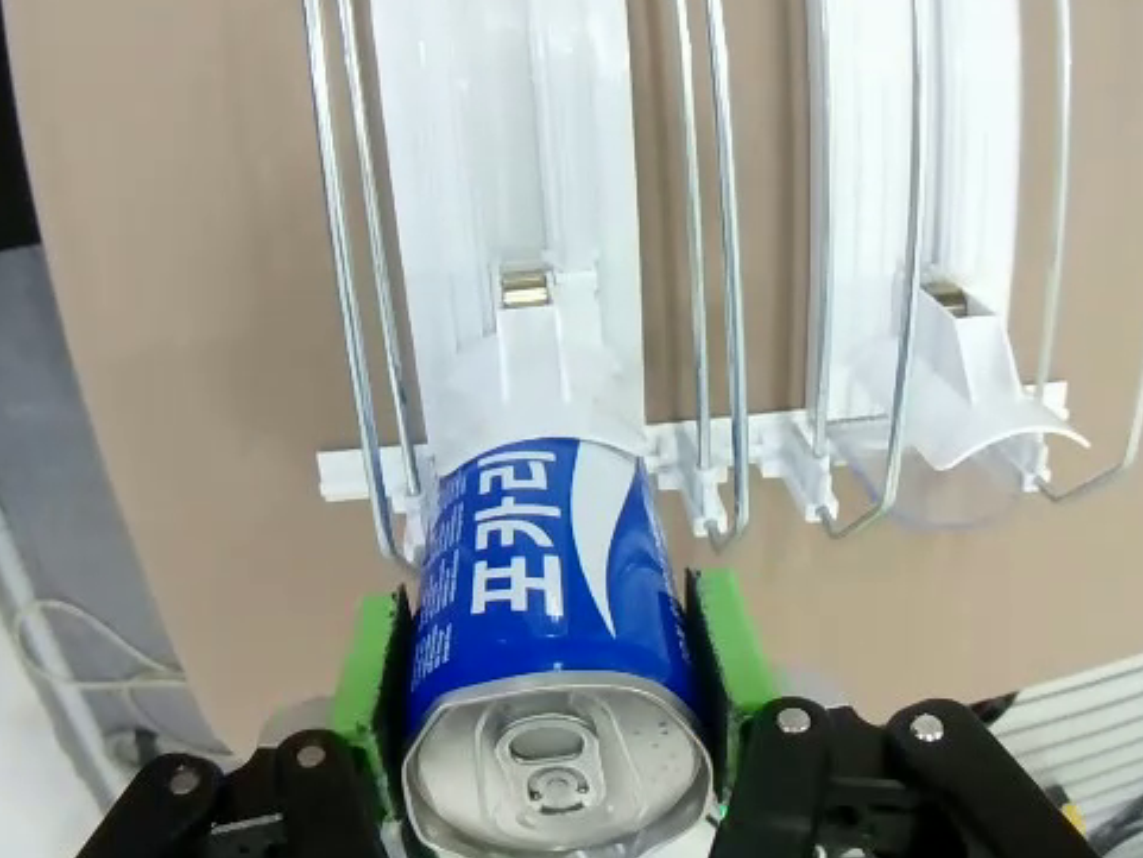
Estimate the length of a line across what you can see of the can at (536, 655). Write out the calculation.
Physical size ≈ 4.0 cm
Endpoints: (412, 655), (687, 655)
Size in pixels = 687 - 412 = 275 px
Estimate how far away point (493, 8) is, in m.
0.208
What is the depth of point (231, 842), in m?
0.090
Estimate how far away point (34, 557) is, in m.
1.369
